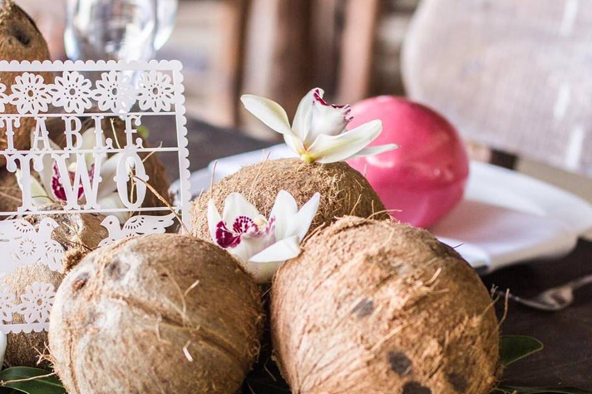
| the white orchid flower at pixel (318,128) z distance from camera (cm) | 62.2 |
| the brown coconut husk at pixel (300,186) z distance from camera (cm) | 61.0 |
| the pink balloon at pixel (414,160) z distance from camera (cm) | 85.2 |
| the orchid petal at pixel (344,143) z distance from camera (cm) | 61.4 |
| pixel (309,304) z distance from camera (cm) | 53.3 |
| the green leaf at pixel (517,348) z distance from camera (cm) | 62.9 |
